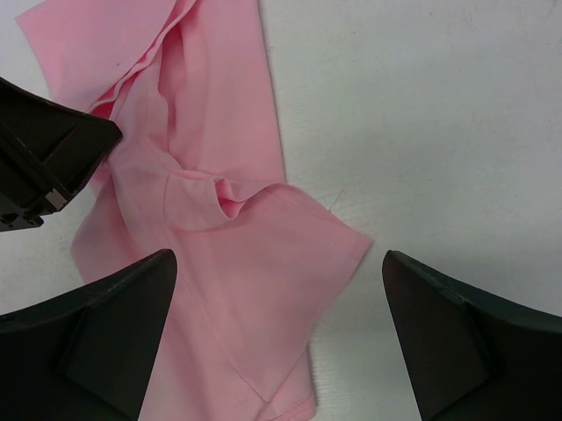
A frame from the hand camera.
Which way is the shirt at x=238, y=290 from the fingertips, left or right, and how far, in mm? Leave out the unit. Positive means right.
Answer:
-27
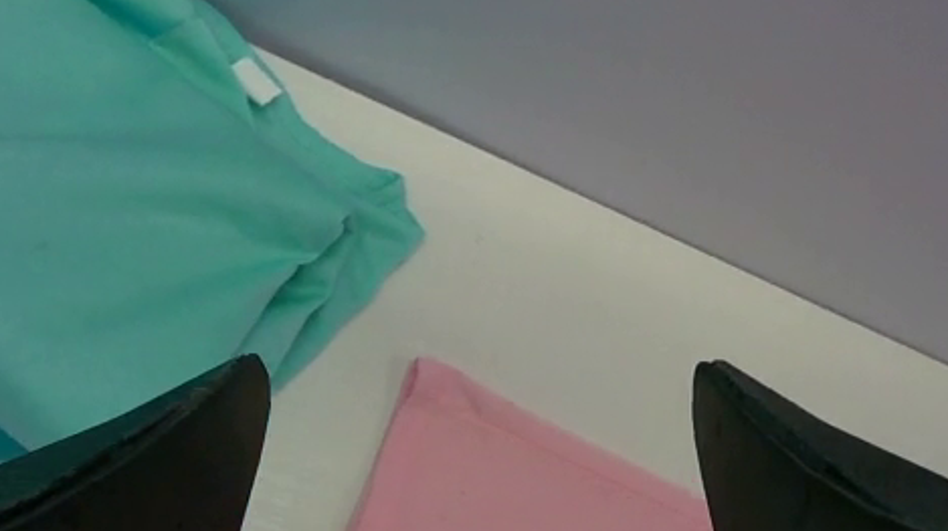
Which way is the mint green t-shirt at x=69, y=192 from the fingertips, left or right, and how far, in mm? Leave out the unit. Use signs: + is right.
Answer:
-166
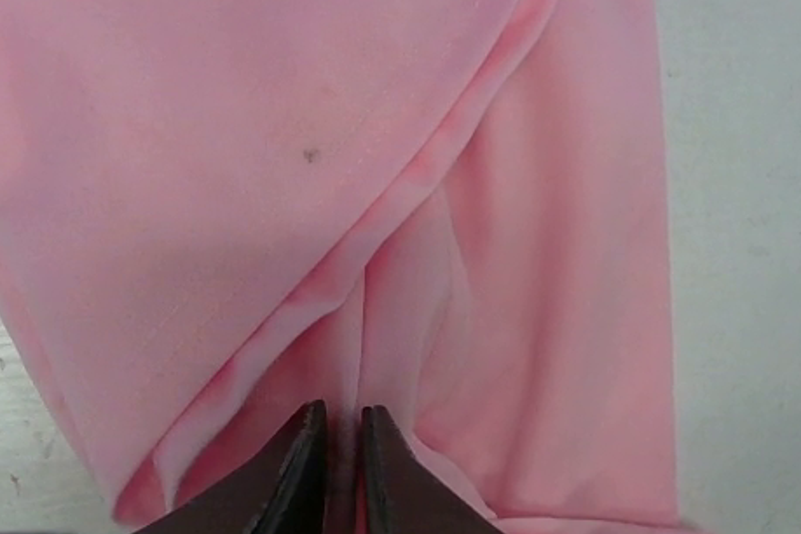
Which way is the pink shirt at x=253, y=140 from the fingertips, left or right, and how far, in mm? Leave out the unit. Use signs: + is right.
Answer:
-25
